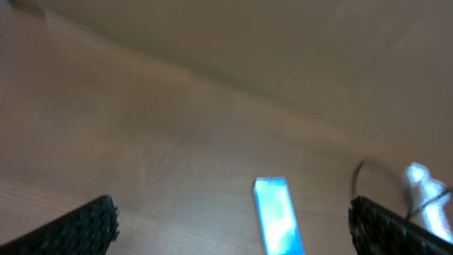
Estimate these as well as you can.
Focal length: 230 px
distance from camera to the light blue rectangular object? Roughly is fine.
45 centimetres.
